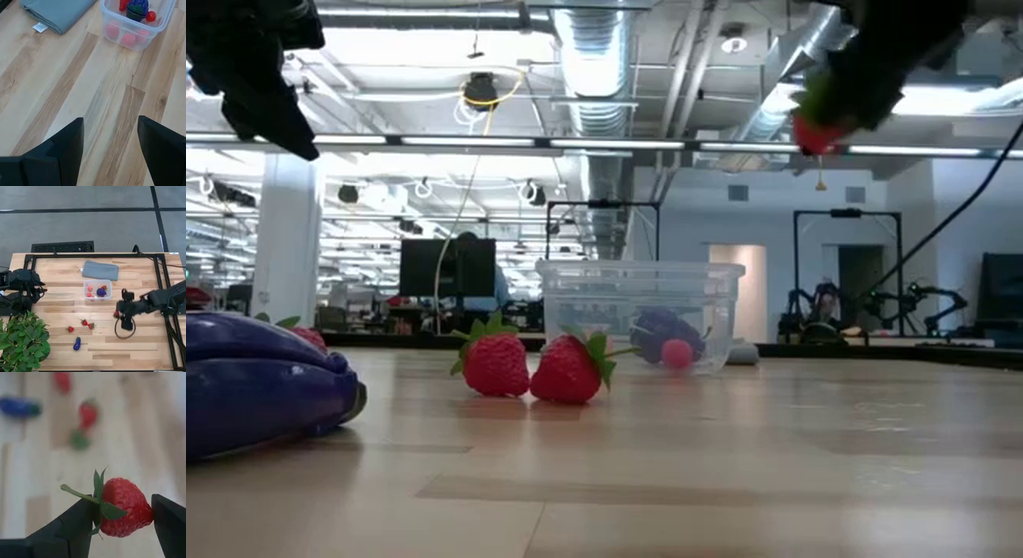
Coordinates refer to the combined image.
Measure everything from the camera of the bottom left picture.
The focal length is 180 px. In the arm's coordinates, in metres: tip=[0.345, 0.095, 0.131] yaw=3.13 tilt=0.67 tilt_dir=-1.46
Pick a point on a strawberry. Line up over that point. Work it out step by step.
Strawberry: at (121, 506)
Spot straight below the gripper: (123, 500)
Error right in the picture ≈ -0.001 m
Error up in the picture ≈ -0.005 m
Picture right, in the arm's axes = (cos(yaw), sin(yaw)) = (cos(3.13), sin(3.13)) = (-1.000, 0.012)
Picture up, in the arm's axes = (-sin(yaw), cos(yaw)) = (-0.012, -1.000)
Move = error right × picture right + error up × picture up = -0.001 × (-1.000, 0.012) + (-0.005) × (-0.012, -1.000) = (0.001, 0.005) m
Target = tip + move = (0.345, 0.095) + (0.001, 0.005) = (0.346, 0.100) m
Length of the move = √(0.001² + 0.005²) = 0.005 m
Lined up already (within 0.02 m)? 0.005 < 0.02, so yes
